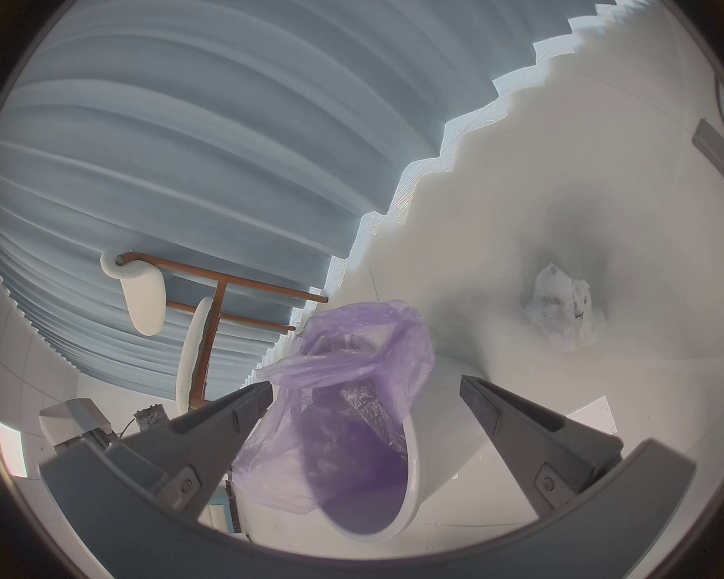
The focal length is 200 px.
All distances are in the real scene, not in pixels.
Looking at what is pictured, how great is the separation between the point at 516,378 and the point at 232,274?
867 millimetres

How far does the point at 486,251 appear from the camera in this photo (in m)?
0.35

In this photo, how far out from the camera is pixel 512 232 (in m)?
0.31

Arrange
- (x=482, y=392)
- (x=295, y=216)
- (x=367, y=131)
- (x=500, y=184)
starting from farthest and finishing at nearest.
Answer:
(x=295, y=216) → (x=367, y=131) → (x=500, y=184) → (x=482, y=392)

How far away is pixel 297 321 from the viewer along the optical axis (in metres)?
1.05

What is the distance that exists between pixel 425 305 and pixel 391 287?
0.13 meters

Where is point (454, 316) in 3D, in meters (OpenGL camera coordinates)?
(0.182, -0.054, -0.376)

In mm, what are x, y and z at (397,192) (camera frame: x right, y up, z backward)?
(114, 315, -616)

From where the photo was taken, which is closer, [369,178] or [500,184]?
[500,184]

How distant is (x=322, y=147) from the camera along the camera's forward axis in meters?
0.44

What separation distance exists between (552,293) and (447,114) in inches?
22.43

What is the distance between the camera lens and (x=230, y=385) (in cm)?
169.2

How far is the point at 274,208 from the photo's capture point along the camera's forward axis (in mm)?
550

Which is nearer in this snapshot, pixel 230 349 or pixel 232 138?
pixel 232 138

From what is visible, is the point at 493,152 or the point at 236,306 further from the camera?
the point at 236,306

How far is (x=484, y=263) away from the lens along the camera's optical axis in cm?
34.9

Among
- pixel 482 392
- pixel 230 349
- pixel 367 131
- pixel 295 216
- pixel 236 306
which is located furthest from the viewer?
pixel 230 349

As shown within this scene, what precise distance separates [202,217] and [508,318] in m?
0.85

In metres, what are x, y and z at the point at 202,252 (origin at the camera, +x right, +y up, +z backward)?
(-0.542, 0.122, -0.576)

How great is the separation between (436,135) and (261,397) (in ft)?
2.16

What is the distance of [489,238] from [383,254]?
324 millimetres

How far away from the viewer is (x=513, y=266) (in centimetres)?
30.1

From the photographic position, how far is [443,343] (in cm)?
37.9
